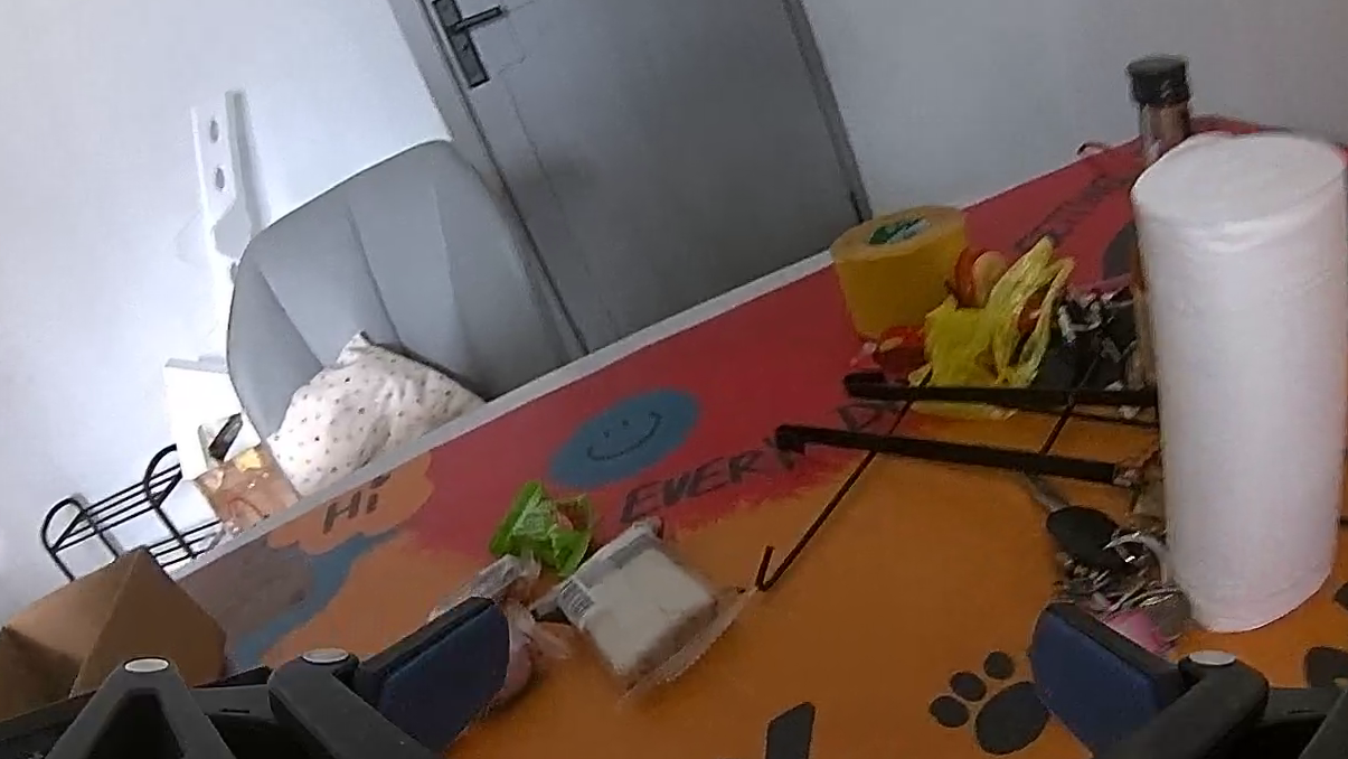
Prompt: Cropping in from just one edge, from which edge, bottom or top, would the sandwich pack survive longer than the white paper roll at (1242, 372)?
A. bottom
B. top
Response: B

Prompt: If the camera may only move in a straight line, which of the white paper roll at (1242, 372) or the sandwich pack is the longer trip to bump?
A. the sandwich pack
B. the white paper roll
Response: A

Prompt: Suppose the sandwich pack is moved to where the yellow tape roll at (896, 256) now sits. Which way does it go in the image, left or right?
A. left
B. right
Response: B

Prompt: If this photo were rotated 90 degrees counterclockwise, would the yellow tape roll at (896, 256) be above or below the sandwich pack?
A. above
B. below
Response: A

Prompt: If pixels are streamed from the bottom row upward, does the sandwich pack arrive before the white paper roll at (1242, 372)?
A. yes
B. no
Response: A

